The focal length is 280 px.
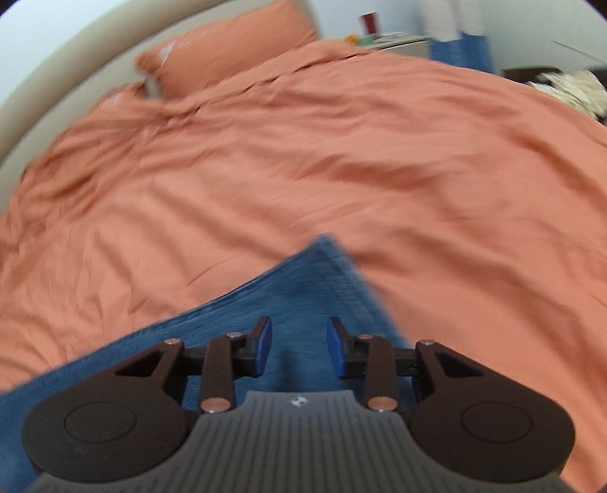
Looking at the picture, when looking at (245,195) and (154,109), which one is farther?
(154,109)

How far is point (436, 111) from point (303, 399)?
1.243 ft

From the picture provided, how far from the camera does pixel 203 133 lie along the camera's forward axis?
0.519 metres

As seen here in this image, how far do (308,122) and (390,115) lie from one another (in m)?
0.124

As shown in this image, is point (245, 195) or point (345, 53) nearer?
point (245, 195)

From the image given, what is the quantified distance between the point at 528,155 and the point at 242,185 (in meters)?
0.345

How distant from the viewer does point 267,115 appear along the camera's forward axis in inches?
18.26

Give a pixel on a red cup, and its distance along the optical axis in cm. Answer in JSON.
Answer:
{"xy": [370, 22], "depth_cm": 102.7}

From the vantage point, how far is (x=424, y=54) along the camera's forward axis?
1.047 m

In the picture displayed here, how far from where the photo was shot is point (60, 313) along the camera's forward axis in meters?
0.308

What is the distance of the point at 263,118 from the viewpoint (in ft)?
1.494

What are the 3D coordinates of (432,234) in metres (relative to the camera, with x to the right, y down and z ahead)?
(0.103, -0.015, 0.201)

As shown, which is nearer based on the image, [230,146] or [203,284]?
[203,284]

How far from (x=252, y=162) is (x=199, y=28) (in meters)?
0.880

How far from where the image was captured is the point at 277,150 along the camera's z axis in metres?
0.356

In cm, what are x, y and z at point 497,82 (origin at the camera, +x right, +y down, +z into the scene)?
(36.1, -31.6, 34.9)

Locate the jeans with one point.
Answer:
(318,288)

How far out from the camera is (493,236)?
7.10 inches

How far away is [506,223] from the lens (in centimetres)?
18.3
